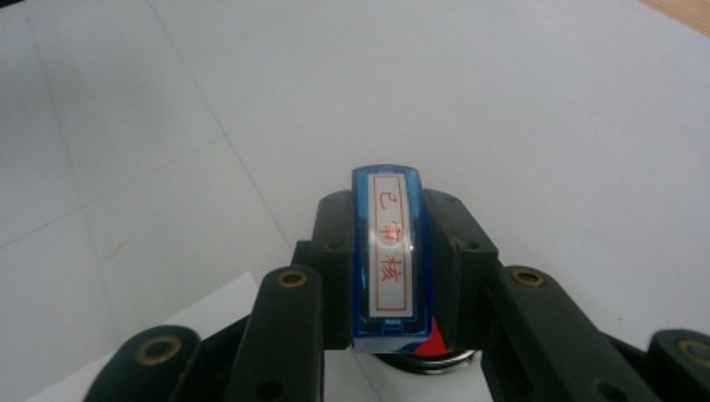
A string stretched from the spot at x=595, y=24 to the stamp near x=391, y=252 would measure 27.1 cm.
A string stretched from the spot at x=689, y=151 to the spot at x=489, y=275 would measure 20.3 cm.
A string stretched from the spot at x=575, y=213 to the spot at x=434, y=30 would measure 16.0 cm.
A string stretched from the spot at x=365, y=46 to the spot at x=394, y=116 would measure 6.9 cm.
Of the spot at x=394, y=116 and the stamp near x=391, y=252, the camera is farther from the spot at x=394, y=116.
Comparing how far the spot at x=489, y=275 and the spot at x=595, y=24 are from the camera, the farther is the spot at x=595, y=24.
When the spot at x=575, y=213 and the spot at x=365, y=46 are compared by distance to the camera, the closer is the spot at x=575, y=213.
